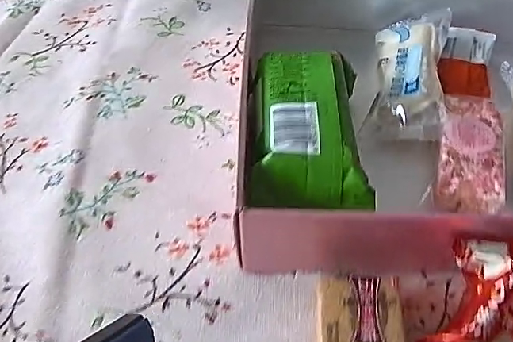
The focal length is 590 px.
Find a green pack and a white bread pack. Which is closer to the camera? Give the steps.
Green pack: at (306, 134), depth ≈ 25.5 cm
White bread pack: at (411, 78), depth ≈ 30.8 cm
Depths: 25.5 < 30.8
Closer: green pack
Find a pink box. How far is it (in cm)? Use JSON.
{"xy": [362, 244], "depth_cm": 24.4}
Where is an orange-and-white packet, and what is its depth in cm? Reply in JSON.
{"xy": [465, 67], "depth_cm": 34.6}
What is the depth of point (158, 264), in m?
0.258
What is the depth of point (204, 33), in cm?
37.1
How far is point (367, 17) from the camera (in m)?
0.377
